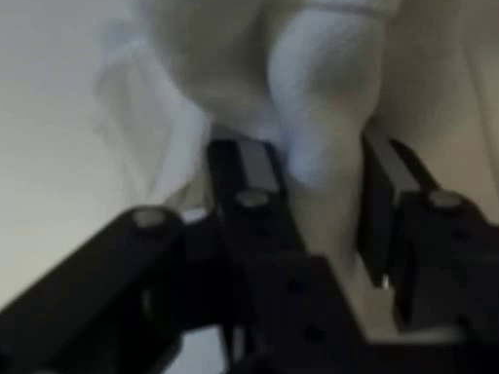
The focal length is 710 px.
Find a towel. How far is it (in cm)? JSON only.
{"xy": [285, 42], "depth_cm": 15.5}
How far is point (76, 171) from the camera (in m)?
0.208
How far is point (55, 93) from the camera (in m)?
0.202
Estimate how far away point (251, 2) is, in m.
0.158
